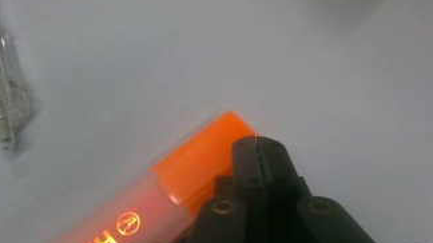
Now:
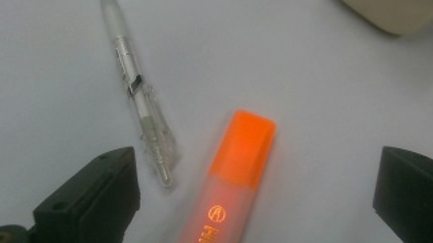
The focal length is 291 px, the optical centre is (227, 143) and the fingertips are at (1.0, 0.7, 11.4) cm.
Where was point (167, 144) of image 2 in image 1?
[14, 98]
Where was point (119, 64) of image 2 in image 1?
out of view
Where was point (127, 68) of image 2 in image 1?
out of view
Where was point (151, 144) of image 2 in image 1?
out of view
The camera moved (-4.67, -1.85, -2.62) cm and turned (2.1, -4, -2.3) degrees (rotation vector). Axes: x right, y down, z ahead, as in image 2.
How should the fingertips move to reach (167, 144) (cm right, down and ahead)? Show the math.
Same point in image 1: (14, 98)
Lens distortion: small
Without the rotation = (14, 98) rotated by (-2.1, 4, 2.3) degrees = (46, 103)
Parallax in x = 46 - 167 = -121 px
Pixels from centre = 46 - 227 = -181 px
Depth = (focal length · move right - pixels from centre · move ahead) / parallax = (291 · (-4.67) - (-181) · (-2.62)) / (-121) = (-1358.97 - 474.22) / (-121) = -1833.19 / (-121) = 15.2 cm
Right of the camera = (x - centre x) · depth / focal length = (167 - 227) · 15.2 / 291 = -3.1 cm
Down from the camera = (y - centre y) · depth / focal length = (144 - 143) · 15.2 / 291 = 0.1 cm
Offset = (right, down, depth) - fingertips = (-3.1, 0.1, 15.2) - (1.0, 0.7, 11.4) = (-4.1, -0.6, 3.8) cm
Would the fingertips close on that exact spot? no
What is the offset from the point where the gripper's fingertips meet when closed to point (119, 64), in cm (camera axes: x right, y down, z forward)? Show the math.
Same point in image 1: out of view, so can't triangulate
Depth by eye ≈ 16.6 cm
Right of the camera = (x - centre x) · depth / focal length = (119 - 227) · 16.6 / 291 = -6.2 cm
Down from the camera = (y - centre y) · depth / focal length = (64 - 143) · 16.6 / 291 = -4.5 cm
Offset = (right, down, depth) - fingertips = (-6.2, -4.5, 16.6) - (1.0, 0.7, 11.4) = (-7.2, -5.2, 5.2) cm
Would the fingertips close on that exact spot? no
